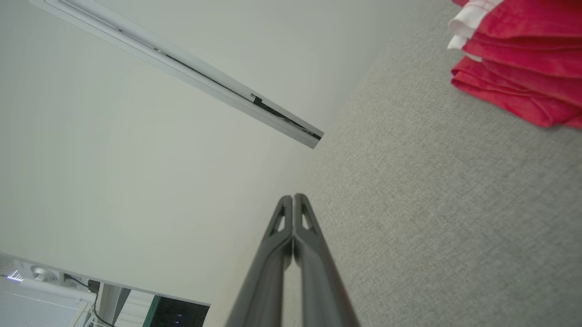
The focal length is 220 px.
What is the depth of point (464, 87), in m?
0.17
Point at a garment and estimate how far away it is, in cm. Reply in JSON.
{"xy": [517, 72], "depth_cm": 13.0}
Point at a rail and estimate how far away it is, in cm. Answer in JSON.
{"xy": [182, 72], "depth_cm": 60.4}
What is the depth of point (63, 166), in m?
0.69
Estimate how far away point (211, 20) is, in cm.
55.0
